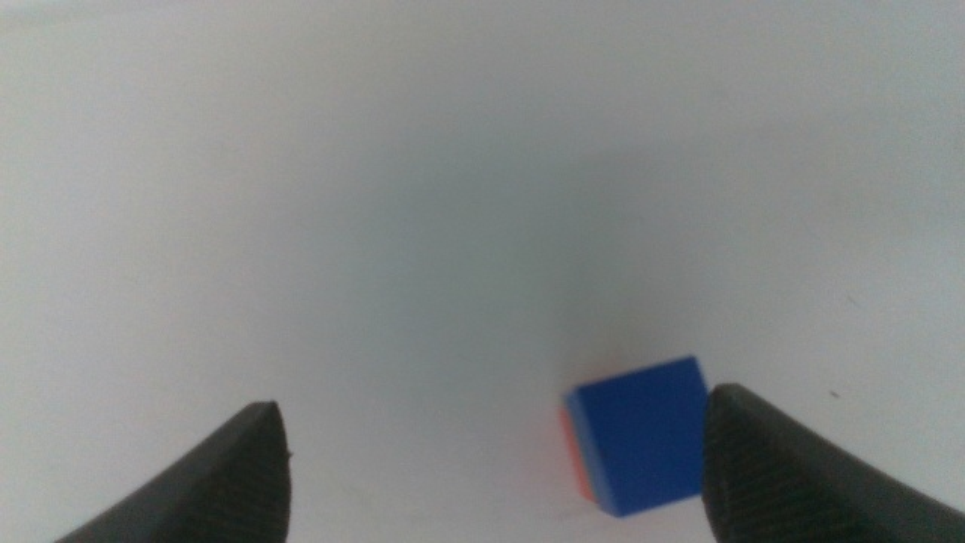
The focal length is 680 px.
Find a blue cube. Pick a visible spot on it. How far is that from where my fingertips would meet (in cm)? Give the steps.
Where the fingertips would meet: pixel (504, 449), depth ≈ 11.9 cm
Blue cube: pixel (635, 414), depth ≈ 29.8 cm
Ahead = object depth − fingertip depth = 29.8 − 11.9 = 17.9 cm
Right of the fingertips ≈ 6.3 cm
Down from the fingertips ≈ 3.1 cm
Total distance = √(ahead² + right² + down²) = √(17.9² + 6.3² + 3.1²) = 19.2 cm
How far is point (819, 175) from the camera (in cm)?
45.1
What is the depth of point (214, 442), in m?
0.10
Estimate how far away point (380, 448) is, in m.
0.40
